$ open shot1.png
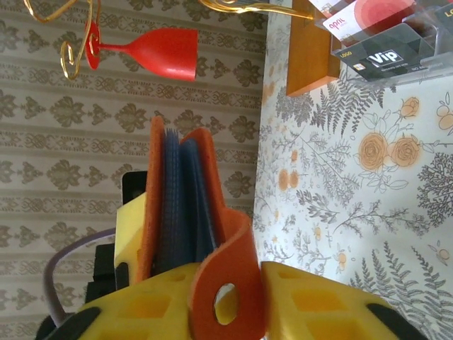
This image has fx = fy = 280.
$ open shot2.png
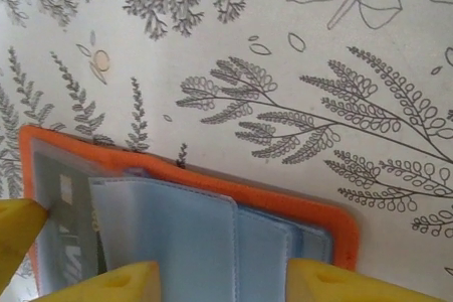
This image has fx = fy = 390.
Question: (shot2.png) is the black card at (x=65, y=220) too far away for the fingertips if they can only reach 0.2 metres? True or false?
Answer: false

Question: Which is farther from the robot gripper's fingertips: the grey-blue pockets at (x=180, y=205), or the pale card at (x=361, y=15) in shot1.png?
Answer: the pale card

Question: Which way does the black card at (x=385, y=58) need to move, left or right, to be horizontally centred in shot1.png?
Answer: left

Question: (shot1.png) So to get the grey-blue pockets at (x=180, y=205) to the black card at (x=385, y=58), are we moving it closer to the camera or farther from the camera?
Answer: farther

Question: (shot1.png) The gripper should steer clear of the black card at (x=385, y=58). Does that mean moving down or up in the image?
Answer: down

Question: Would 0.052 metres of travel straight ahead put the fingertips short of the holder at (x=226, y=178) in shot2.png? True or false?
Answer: false

